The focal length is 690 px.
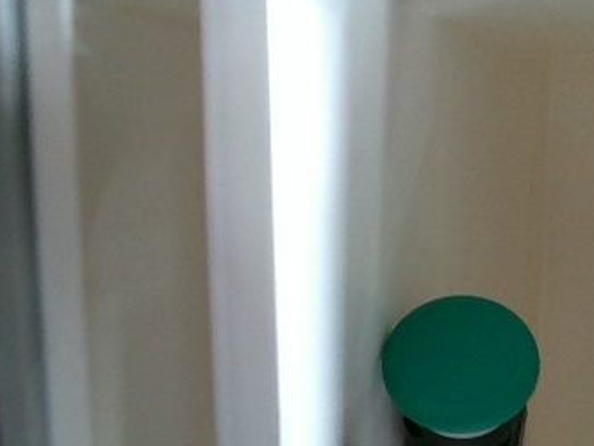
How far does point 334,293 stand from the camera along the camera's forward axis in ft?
0.48

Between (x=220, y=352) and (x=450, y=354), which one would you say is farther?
(x=450, y=354)

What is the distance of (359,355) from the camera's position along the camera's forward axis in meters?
0.17

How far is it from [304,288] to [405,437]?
0.08 m

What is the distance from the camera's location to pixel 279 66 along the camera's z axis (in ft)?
0.36

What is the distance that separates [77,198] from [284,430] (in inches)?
2.99

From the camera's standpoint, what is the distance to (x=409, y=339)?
0.18m

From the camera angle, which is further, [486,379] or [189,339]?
[189,339]

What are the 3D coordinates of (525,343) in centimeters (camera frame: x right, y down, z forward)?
(5.9, 3.1, 17.4)

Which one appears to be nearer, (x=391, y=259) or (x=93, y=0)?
(x=93, y=0)

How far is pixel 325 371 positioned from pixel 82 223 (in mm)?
65

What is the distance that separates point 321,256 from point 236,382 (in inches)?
1.41

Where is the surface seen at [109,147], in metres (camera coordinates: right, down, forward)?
(-0.043, -0.017, 0.165)

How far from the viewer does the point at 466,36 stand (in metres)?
0.21

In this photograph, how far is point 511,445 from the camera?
0.18m

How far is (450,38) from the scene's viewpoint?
0.649ft

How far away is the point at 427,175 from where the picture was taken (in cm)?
20.3
